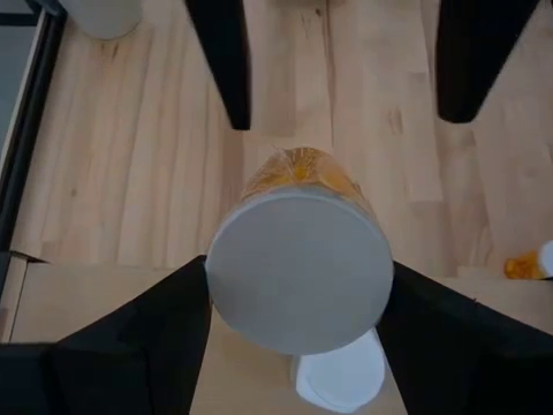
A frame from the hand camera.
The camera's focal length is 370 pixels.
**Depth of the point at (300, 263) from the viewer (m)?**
0.097 m

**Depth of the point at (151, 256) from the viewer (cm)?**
42.9 cm

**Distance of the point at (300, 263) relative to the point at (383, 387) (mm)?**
208 mm

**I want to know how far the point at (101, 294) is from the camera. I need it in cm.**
27.3 cm

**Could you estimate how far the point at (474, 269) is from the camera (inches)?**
17.3 in

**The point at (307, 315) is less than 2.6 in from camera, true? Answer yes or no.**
no

